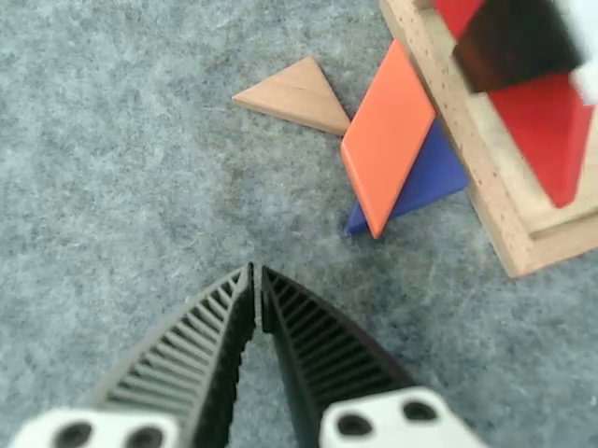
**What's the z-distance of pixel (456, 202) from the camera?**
around 143 millimetres

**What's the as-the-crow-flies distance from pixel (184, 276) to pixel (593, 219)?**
around 134 millimetres

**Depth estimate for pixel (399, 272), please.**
around 140 millimetres

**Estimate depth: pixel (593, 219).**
around 138 millimetres

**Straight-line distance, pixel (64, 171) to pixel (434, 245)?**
around 126 millimetres

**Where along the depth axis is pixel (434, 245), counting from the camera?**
around 141 millimetres

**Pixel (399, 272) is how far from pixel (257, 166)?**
around 59 millimetres

